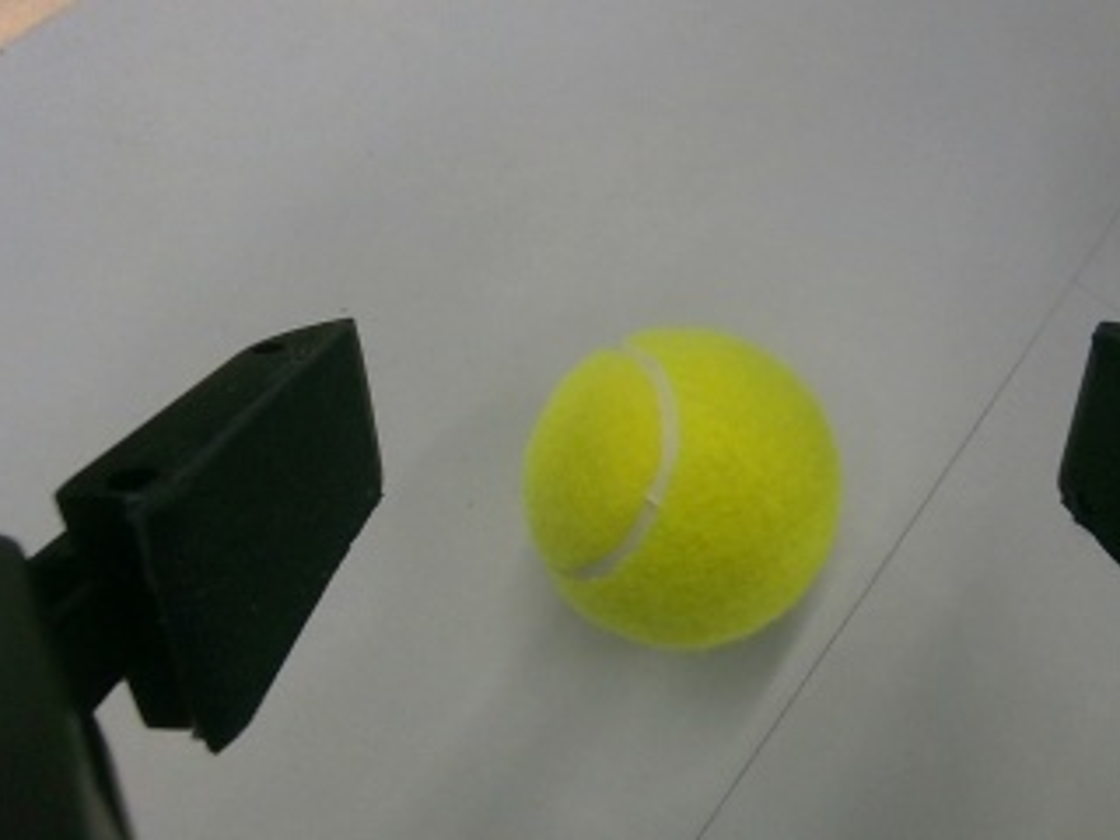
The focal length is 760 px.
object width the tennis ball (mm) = 60
